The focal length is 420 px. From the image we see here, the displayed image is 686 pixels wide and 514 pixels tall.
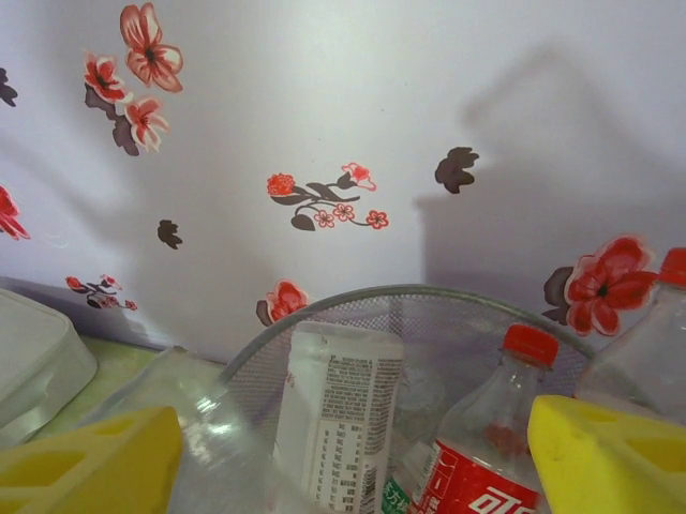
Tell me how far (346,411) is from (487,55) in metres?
0.253

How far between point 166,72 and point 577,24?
0.320 meters

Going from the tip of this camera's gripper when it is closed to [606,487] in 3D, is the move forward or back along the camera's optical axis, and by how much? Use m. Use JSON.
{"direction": "back", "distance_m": 0.026}

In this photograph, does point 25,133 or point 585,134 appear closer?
point 585,134

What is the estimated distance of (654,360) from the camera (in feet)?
0.594

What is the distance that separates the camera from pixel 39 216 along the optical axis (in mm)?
533

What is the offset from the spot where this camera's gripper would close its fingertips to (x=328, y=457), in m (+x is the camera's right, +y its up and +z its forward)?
(-0.011, -0.071, 0.130)

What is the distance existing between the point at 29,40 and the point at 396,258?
39.7 centimetres

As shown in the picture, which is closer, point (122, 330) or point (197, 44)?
point (197, 44)

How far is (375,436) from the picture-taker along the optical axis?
0.756 feet

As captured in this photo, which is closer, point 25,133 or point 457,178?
point 457,178

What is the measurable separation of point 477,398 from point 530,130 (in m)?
0.199

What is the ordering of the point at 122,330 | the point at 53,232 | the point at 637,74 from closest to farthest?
the point at 637,74 < the point at 53,232 < the point at 122,330

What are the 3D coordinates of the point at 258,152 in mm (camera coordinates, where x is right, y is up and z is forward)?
(-81, 97, 386)

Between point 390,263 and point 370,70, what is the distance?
0.185 m

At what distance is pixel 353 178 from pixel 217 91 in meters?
0.140

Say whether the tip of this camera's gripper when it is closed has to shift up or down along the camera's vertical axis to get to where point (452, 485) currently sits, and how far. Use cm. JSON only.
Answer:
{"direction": "down", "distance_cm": 8.4}

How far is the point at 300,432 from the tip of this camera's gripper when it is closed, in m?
0.151

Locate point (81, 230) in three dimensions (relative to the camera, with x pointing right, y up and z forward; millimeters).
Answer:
(-337, 34, 528)

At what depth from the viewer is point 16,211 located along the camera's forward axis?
1.772ft

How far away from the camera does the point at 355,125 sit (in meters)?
0.345

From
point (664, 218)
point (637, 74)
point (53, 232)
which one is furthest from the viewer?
point (53, 232)

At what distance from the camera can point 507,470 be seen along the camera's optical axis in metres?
0.213

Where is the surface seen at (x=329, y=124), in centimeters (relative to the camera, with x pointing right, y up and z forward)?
(-1.4, 11.2, 35.1)

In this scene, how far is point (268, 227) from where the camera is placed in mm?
438

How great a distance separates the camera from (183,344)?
0.621 m

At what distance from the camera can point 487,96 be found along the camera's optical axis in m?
0.304
